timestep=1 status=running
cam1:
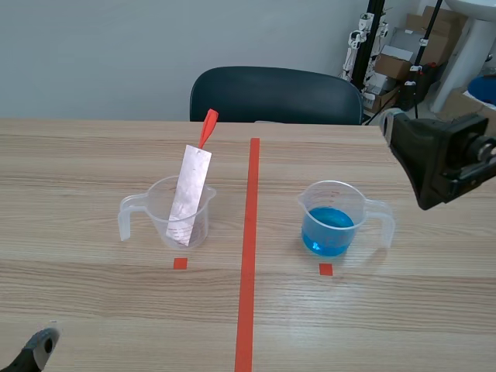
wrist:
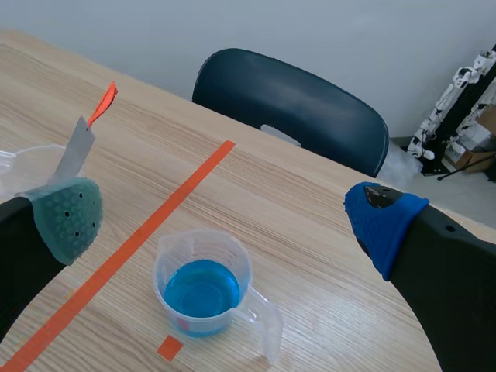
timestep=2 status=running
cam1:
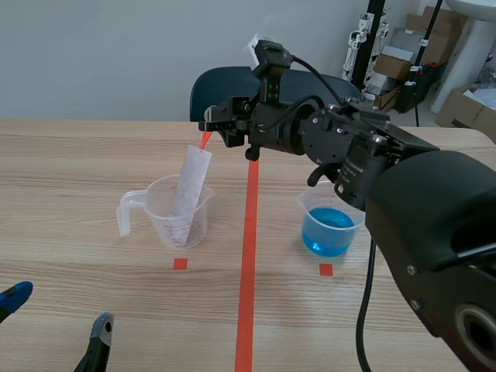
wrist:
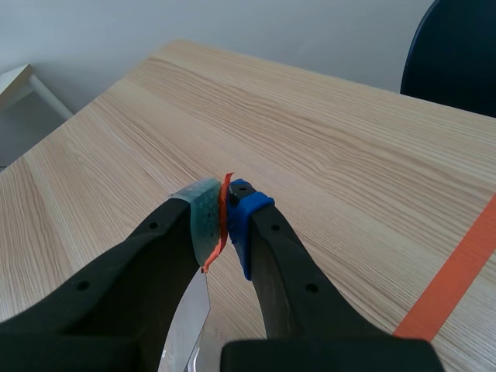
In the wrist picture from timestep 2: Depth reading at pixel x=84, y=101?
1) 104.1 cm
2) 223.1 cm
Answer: 1) 104.1 cm
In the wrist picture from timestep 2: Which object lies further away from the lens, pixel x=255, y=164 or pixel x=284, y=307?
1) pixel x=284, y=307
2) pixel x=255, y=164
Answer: 2) pixel x=255, y=164
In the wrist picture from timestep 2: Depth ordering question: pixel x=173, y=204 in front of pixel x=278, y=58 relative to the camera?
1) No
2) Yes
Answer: 2) Yes
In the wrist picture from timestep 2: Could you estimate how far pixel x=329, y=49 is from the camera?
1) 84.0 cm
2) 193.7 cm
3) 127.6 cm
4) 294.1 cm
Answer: 1) 84.0 cm
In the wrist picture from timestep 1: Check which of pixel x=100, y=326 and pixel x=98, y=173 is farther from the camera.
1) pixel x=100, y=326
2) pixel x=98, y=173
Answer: 2) pixel x=98, y=173
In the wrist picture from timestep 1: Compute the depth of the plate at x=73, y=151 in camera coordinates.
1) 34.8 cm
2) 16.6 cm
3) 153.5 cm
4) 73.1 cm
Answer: 1) 34.8 cm
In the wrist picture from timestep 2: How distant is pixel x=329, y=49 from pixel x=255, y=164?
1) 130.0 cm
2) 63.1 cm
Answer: 2) 63.1 cm
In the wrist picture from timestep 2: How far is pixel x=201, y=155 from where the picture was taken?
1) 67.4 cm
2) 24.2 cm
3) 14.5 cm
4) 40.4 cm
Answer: 4) 40.4 cm
